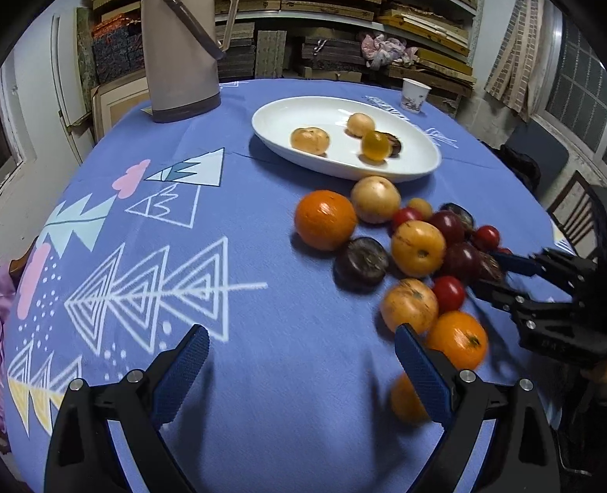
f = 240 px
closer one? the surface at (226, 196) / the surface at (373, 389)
The surface at (373, 389)
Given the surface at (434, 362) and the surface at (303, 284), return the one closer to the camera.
The surface at (434, 362)
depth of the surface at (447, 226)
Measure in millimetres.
180 millimetres
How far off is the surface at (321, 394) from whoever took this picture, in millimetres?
121 millimetres
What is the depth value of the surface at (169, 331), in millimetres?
137 millimetres
